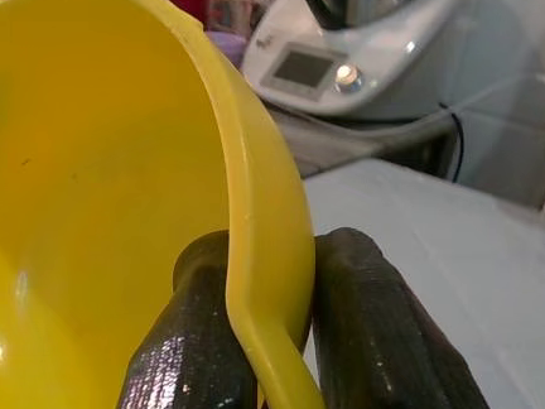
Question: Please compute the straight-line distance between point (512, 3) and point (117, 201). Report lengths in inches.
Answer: about 35.3 in

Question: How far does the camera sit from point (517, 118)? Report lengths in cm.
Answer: about 89.0 cm

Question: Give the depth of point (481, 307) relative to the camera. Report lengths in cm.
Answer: about 34.5 cm

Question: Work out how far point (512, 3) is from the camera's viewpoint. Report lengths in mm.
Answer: about 861 mm

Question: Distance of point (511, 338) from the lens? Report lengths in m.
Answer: about 0.314 m

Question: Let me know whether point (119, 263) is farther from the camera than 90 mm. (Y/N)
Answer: Y

